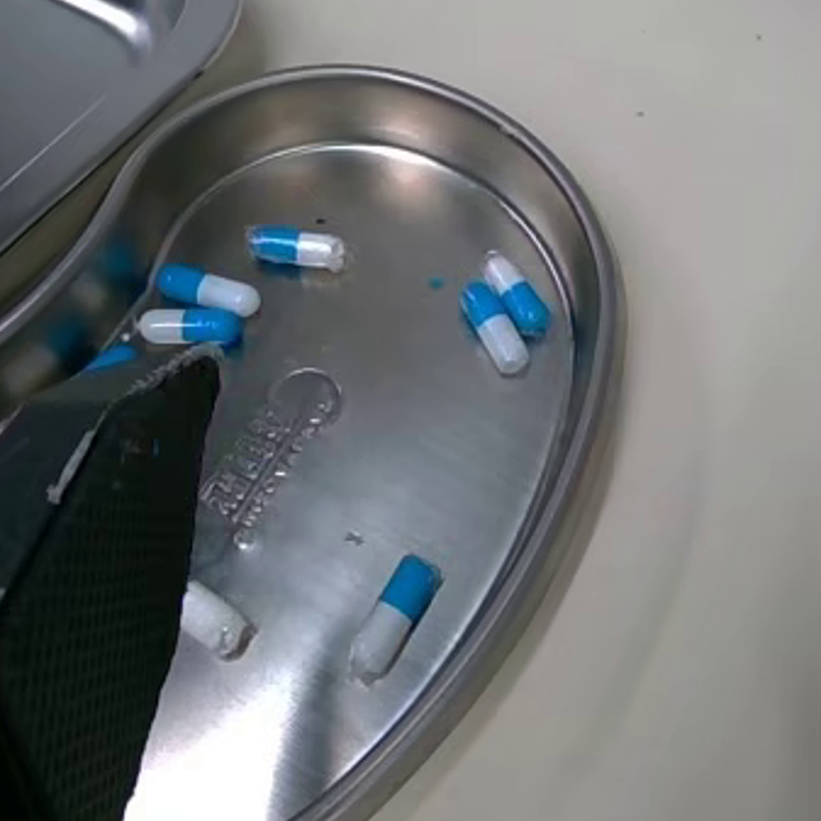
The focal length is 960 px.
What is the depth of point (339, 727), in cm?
15.6
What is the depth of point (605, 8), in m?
0.259
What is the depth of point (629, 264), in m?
0.209
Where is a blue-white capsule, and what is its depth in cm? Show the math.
Location: (412, 588)
Opposite edges: (357, 678), (426, 564)
Size in the image = √((426 - 357)² + (678 - 564)²) = 133 px
True size ≈ 2.2 cm
Depth = focal length · true size / size in the image = 960 · 2.2 / 133 = 15.9 cm
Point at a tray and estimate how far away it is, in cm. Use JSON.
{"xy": [449, 461], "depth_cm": 18.4}
